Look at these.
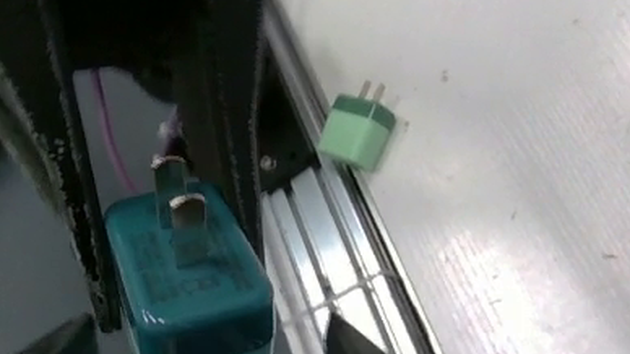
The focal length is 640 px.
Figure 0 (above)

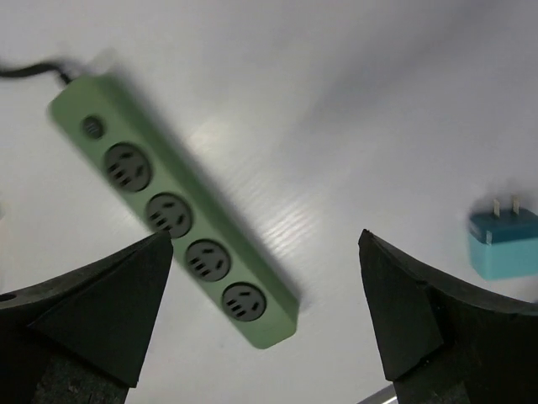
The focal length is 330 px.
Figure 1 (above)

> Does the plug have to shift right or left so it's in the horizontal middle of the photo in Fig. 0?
Right
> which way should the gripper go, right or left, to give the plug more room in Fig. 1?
Left
